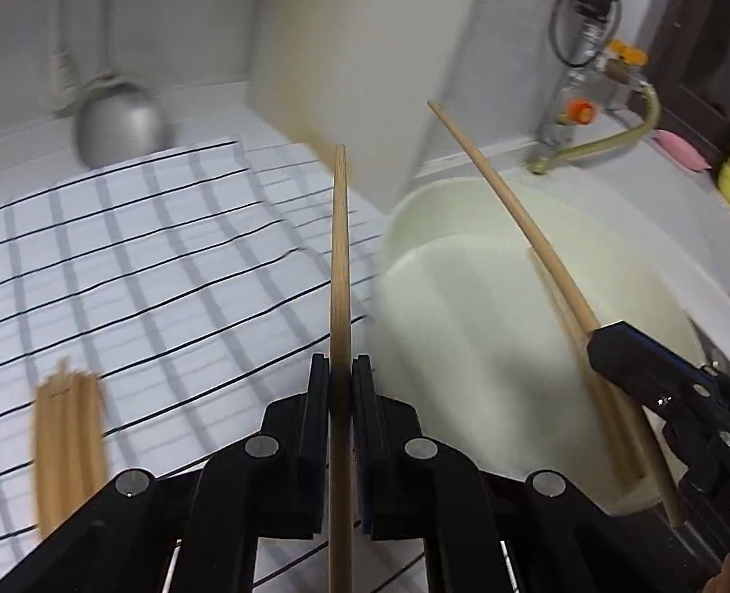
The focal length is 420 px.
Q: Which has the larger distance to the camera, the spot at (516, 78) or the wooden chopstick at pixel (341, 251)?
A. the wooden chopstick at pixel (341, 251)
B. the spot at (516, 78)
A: B
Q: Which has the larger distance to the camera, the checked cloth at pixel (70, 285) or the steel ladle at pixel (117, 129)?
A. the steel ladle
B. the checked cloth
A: A
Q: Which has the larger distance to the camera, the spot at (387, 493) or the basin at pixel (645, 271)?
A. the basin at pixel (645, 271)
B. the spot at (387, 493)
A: A
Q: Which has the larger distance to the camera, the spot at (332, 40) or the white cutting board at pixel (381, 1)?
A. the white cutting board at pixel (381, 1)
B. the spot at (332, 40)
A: B
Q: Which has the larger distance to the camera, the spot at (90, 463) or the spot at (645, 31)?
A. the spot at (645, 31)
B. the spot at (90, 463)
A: A
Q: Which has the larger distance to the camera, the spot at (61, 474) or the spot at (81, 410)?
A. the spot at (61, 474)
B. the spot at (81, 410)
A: B
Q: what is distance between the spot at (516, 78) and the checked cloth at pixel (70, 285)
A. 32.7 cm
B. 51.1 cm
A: B
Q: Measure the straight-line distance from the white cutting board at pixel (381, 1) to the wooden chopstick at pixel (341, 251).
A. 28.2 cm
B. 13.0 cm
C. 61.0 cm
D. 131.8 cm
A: A
